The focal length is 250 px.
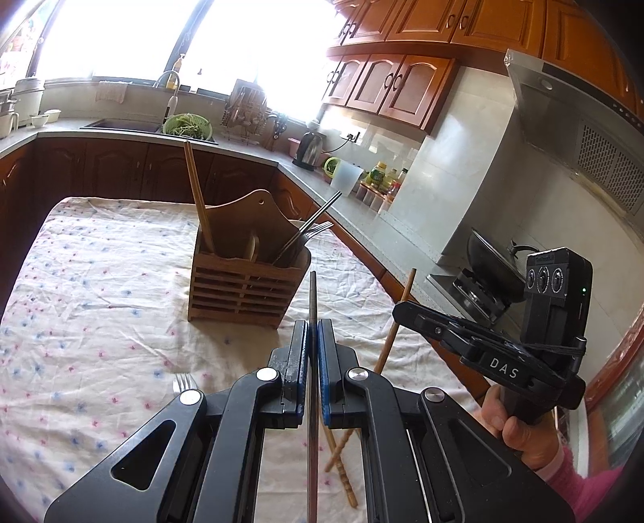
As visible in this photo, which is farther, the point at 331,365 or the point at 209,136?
the point at 209,136

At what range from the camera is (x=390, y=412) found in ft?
0.197

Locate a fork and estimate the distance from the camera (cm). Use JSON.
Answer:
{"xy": [183, 381], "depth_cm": 23.5}

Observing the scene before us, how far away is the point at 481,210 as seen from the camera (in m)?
0.811

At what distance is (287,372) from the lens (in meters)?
0.083

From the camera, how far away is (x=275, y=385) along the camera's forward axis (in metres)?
0.077

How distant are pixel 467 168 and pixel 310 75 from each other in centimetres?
155.1

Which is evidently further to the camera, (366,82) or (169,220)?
(366,82)

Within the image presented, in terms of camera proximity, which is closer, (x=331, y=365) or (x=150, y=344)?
(x=331, y=365)

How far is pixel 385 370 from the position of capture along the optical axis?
1.270 ft

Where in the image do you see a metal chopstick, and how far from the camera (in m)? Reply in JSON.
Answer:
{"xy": [313, 297], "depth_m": 0.145}

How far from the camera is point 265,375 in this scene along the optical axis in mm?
79

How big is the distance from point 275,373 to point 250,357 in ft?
0.836

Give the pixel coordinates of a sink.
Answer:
(120, 124)

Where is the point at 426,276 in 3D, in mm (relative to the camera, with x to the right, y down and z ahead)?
(361, 39, 710)

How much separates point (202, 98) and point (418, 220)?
1.548 m

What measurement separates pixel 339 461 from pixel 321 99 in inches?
73.09

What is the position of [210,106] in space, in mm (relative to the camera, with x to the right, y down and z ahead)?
(-680, -1078, 1352)

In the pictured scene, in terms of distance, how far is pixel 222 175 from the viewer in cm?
120.6

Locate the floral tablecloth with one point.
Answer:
(93, 281)

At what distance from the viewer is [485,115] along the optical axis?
0.660 metres

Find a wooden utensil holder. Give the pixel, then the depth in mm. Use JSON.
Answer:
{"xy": [247, 277], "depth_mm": 304}
